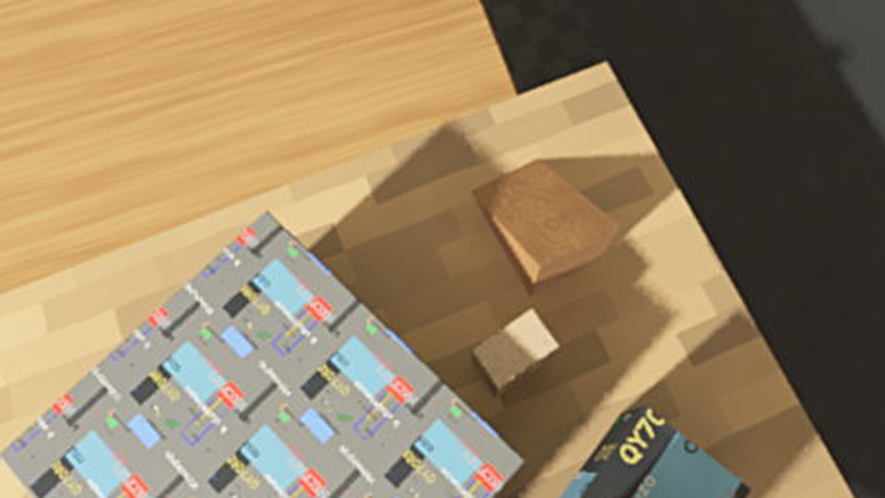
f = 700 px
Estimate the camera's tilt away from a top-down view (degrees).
17 degrees

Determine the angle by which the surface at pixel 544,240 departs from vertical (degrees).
50 degrees

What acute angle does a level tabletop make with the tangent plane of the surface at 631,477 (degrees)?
0 degrees

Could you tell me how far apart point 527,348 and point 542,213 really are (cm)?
7.7 centimetres

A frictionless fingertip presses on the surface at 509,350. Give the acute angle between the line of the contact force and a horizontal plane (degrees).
90 degrees

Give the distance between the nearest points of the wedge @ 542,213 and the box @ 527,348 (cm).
1.8 centimetres

